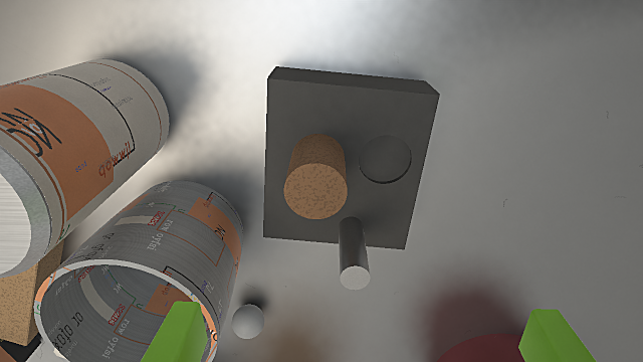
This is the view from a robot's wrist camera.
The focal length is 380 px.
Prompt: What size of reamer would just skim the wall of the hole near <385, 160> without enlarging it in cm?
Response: 3

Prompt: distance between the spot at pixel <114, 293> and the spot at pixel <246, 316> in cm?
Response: 9

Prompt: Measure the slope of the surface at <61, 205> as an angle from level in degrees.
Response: 90

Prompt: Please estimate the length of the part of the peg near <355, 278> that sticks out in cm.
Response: 5

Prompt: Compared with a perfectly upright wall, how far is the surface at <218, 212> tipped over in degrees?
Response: 5

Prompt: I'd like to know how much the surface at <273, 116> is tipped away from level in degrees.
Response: 0

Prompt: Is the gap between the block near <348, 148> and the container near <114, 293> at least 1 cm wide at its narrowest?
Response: yes

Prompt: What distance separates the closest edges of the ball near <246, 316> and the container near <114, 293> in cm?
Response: 3

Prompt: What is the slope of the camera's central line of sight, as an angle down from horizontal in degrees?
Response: 64

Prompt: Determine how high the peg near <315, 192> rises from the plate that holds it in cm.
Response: 4

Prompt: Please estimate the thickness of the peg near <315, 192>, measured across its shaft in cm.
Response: 3

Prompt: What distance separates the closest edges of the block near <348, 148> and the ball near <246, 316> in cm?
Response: 8

